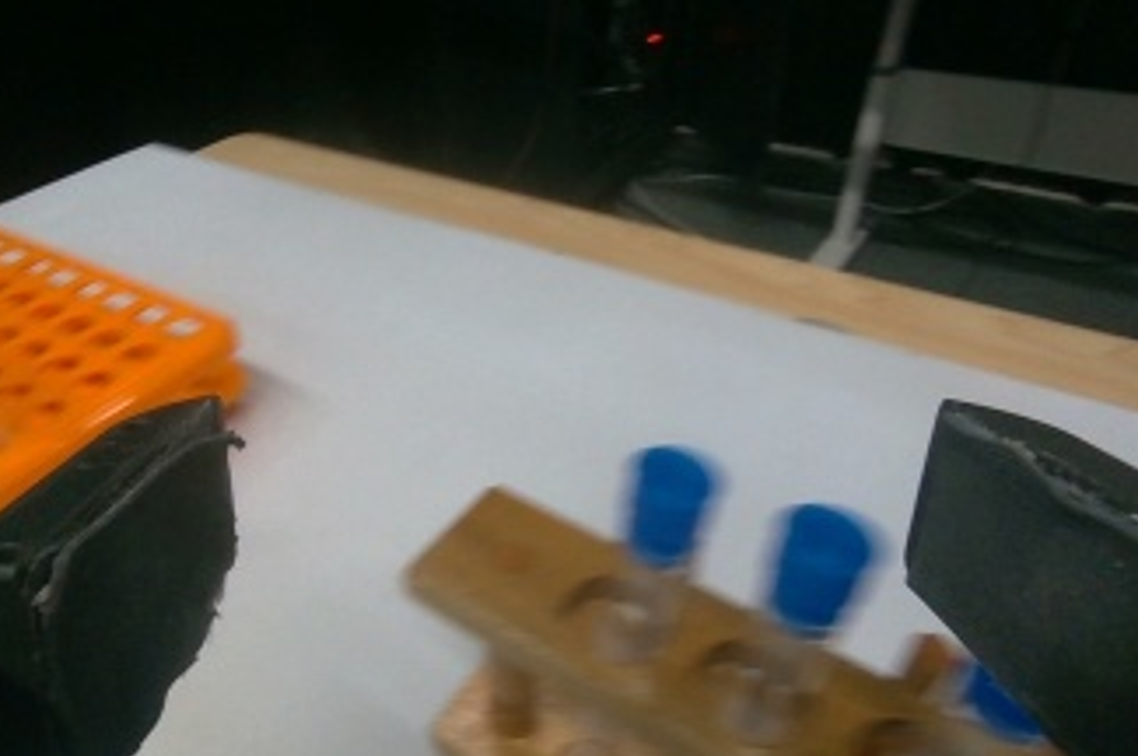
### Give the depth of the orange rack relative to the camera. (Unit: centimetres) Leave out the unit.
31.9

### In this picture, how far from the camera is the blue cap at x=824, y=551, in centimetres? Leave out the unit.
12.2

### Can you estimate how long the blue cap at x=824, y=551 is, in centimetres? Leave out the unit.
2.2

### What is the depth value of the blue-capped test tube at x=670, y=470, in centimetres? Leave out the unit.
13.7

